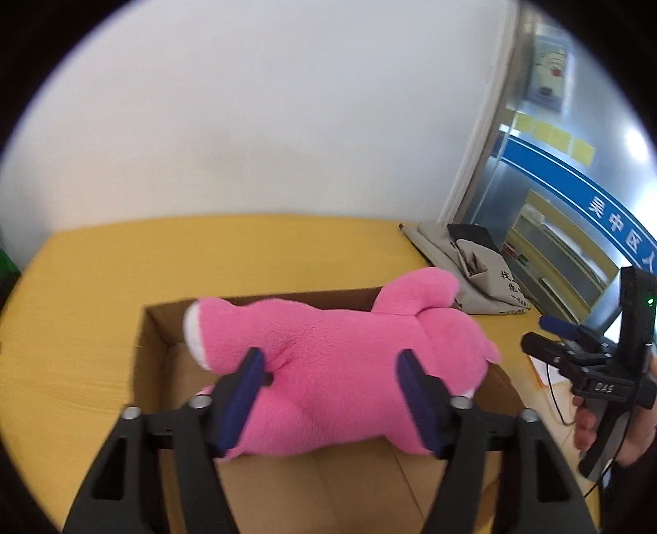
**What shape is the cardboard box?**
The cardboard box is rectangular.

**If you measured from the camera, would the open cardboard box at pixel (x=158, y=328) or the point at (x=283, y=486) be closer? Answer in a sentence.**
Comparing how far the open cardboard box at pixel (x=158, y=328) and the point at (x=283, y=486) are from the camera, the nearer is the point at (x=283, y=486).

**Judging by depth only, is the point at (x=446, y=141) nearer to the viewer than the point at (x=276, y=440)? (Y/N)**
N

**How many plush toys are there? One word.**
One

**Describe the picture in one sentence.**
A pink plush toy lies in an open cardboard box on a yellow table, with black gripper jaws in front of it and a hand holding a black device at the right.

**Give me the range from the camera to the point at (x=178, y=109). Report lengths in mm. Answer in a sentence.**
The camera sees the point at (x=178, y=109) at a depth of 368 millimeters.

